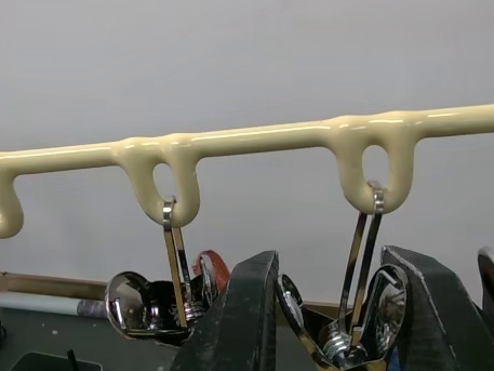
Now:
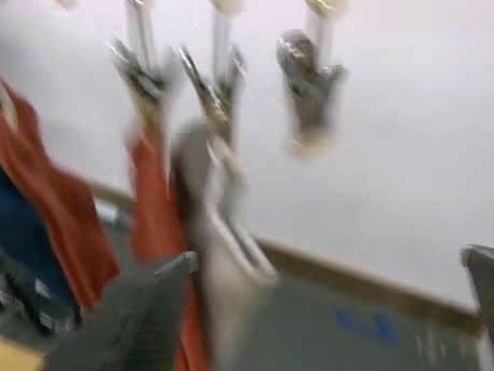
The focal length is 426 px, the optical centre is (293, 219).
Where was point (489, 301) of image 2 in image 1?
on the gripper
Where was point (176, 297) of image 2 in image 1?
on the gripper
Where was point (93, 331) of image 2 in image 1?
on the gripper
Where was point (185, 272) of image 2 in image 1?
on the gripper
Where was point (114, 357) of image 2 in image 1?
on the gripper
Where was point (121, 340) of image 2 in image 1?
on the gripper
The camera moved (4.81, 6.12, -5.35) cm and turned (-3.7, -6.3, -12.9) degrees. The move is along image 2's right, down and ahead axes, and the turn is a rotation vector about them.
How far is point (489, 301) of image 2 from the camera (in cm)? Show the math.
In image 1: it moves with the camera, so can't triangulate
Depth by eye ≈ 9.3 cm
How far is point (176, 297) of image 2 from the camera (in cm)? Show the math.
In image 1: it moves with the camera, so can't triangulate
Depth by eye ≈ 8.9 cm
